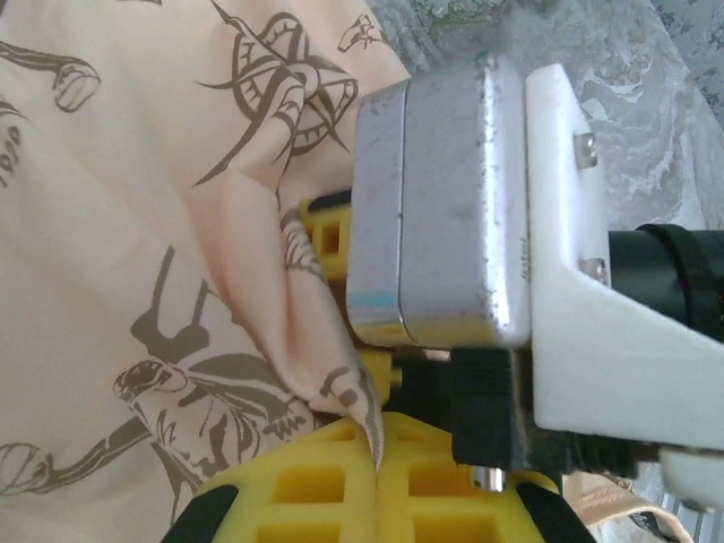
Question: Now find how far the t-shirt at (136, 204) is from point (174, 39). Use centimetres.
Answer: 7.0 centimetres

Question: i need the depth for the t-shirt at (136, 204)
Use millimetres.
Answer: 152 millimetres

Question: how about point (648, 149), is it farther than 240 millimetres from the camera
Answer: yes

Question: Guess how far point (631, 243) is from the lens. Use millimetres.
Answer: 110 millimetres

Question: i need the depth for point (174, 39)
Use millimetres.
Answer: 171 millimetres

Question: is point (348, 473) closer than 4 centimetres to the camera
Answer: no

